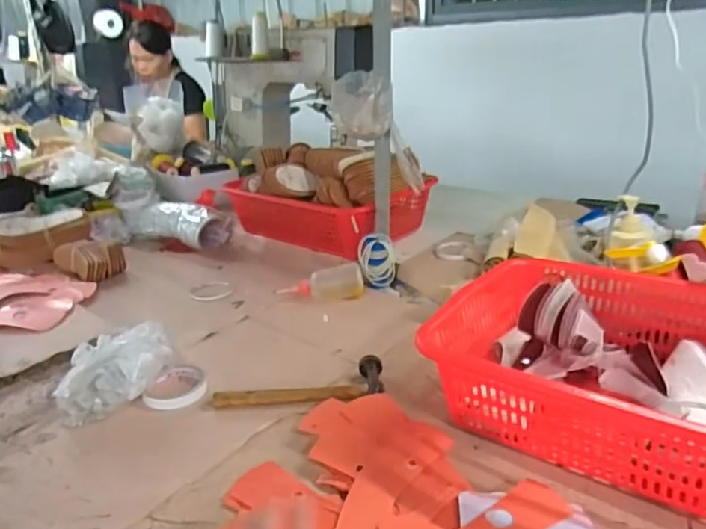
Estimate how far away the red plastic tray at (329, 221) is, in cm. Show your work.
Endpoints: (221, 189), (436, 183)
True span ≈ 47.5 cm
Span in the image = √((436 - 221)² + (189 - 183)²) = 215 px
Focal length ≈ 580 px
Distance from the camera = focal length × true span / span in the image = 580 × 47.5 / 215 = 128.1 cm
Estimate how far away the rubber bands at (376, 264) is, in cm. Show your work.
Endpoints: (372, 233), (381, 289)
True span ≈ 10.9 cm
Span in the image = √((381 - 372)² + (289 - 233)²) = 57 px
Distance from the camera = focal length × true span / span in the image = 580 × 10.9 / 57 = 110.9 cm
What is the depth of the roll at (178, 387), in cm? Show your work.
Endpoints: (149, 408), (202, 370)
True span ≈ 9.3 cm
Span in the image = √((202 - 149)² + (408 - 370)²) = 65 px
Distance from the camera = focal length × true span / span in the image = 580 × 9.3 / 65 = 83.0 cm
